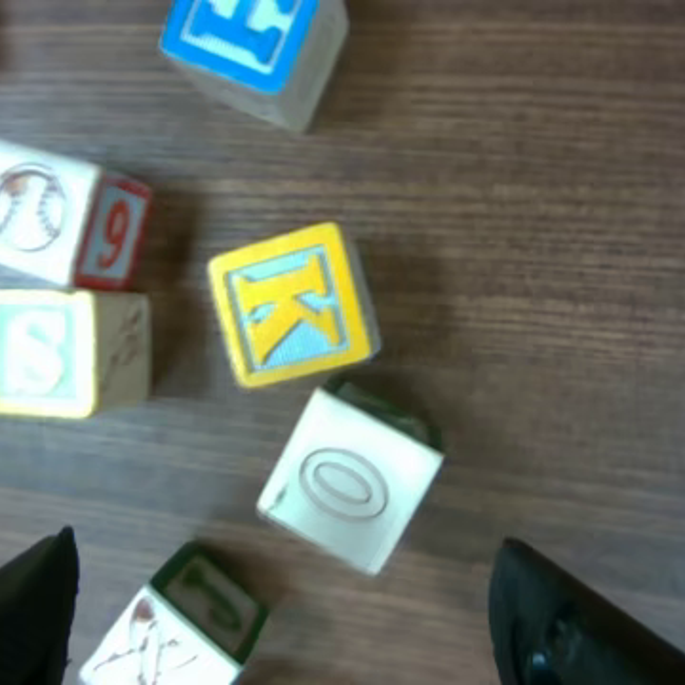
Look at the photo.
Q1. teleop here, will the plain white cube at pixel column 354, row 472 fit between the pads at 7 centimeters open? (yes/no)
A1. Yes.

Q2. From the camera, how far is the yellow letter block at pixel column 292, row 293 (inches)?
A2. 5.1 inches.

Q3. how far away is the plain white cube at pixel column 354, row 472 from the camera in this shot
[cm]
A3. 13.1 centimeters.

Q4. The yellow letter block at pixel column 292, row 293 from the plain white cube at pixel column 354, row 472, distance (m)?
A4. 0.040 meters.

